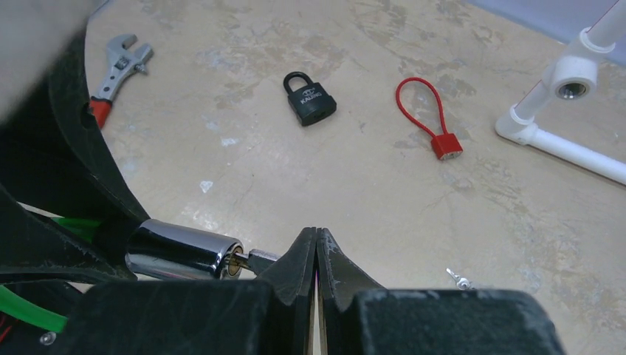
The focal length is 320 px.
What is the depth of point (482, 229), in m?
0.416
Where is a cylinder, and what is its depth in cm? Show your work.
Location: (175, 251)
Edges: (128, 242), (239, 267)
Apparent size = √((239 - 128)² + (267 - 242)²) = 114 px
Physical size ≈ 4.3 cm
Distance from the camera = focal length · physical size / apparent size = 320 · 4.3 / 114 = 12.1 cm
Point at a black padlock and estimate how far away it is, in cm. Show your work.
Location: (314, 105)
Edges: (290, 105), (322, 87)
Apparent size = √((322 - 290)² + (105 - 87)²) = 37 px
Physical size ≈ 5.2 cm
Distance from the camera = focal length · physical size / apparent size = 320 · 5.2 / 37 = 45.0 cm
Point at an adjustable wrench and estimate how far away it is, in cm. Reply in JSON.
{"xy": [127, 62], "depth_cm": 47.4}
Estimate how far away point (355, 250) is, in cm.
39.9
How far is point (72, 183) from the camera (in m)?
0.108
